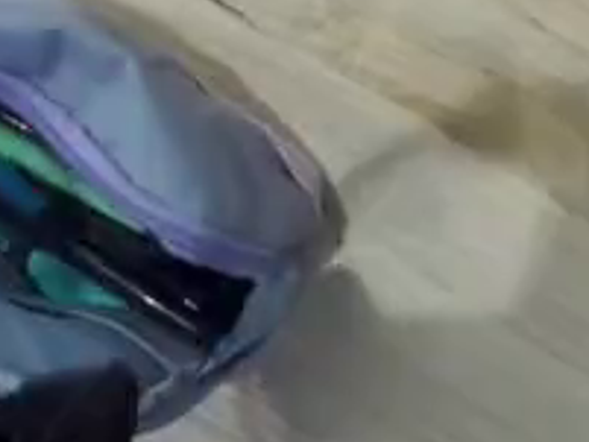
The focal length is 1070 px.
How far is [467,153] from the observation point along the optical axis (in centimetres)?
36.8

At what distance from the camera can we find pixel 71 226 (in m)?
0.35

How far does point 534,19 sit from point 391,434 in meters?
0.15

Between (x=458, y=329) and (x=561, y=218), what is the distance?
5.2 cm

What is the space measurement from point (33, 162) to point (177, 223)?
0.07 metres

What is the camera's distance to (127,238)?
1.126 feet

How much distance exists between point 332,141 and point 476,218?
56 mm

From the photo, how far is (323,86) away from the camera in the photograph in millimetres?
373

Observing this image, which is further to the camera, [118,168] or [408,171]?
[408,171]

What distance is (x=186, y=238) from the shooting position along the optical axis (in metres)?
0.29

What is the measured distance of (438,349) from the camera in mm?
373

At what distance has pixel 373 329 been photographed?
1.234 feet

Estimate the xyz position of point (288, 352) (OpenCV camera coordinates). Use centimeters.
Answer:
(-0.2, 4.7, 38.1)

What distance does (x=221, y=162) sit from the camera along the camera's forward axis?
0.30m

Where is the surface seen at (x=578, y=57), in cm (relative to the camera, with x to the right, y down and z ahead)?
(9.6, -5.5, 36.1)

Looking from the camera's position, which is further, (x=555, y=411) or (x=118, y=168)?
(x=555, y=411)

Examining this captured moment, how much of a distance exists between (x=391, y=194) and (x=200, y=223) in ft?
0.34

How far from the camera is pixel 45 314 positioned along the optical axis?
33.5 centimetres

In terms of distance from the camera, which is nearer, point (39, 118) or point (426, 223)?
point (39, 118)

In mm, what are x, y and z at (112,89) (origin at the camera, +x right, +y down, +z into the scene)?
(-49, -35, 300)

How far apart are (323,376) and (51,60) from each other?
5.79 inches
